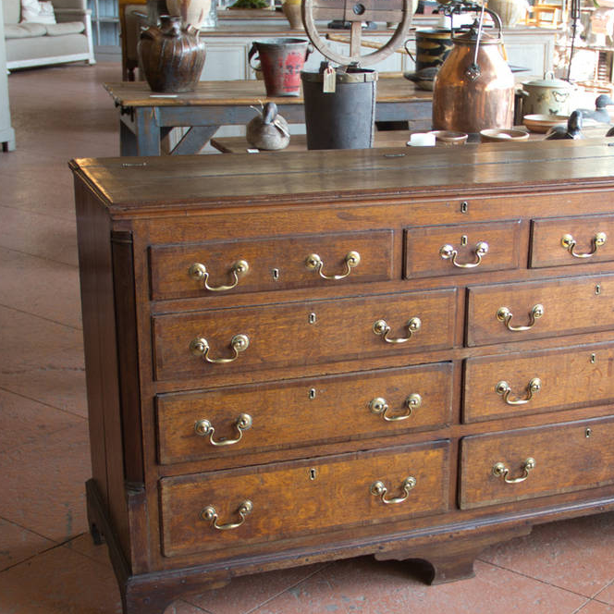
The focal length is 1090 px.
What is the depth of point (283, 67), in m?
4.094
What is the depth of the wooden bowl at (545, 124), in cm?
324.4
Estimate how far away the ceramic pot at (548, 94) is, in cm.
339.6
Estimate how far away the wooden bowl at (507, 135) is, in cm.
295.9
